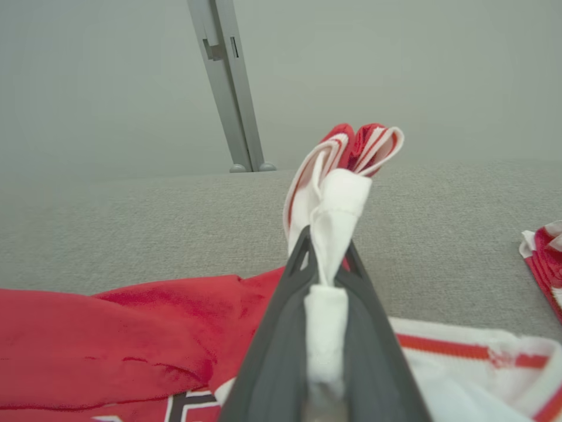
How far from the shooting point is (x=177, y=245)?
28.4 centimetres

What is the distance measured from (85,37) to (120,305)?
626mm

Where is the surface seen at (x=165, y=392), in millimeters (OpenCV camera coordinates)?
(-59, 93, 153)

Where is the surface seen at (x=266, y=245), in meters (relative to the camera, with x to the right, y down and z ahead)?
(-0.013, 0.030, 0.260)

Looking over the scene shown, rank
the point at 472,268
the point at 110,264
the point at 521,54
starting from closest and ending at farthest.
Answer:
1. the point at 472,268
2. the point at 110,264
3. the point at 521,54

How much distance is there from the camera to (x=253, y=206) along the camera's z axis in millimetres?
320

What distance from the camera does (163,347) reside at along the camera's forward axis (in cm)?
16.5

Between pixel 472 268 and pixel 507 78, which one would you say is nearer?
pixel 472 268

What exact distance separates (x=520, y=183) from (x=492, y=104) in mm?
362

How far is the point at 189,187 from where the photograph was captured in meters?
0.388

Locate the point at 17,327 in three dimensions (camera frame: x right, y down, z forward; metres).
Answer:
(-0.156, 0.070, 0.182)

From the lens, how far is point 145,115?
2.163ft

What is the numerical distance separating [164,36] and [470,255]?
0.633 m

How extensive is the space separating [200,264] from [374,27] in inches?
20.29

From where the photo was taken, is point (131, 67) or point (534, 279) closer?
point (534, 279)

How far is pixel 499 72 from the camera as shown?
51.0 cm

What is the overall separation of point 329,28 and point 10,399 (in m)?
0.610

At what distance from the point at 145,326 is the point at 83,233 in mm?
216

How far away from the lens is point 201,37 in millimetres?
561

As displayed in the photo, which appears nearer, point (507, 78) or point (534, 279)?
point (534, 279)

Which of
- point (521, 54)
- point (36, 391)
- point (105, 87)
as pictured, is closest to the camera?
point (36, 391)

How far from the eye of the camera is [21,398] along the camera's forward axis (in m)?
0.154

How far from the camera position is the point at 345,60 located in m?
0.543
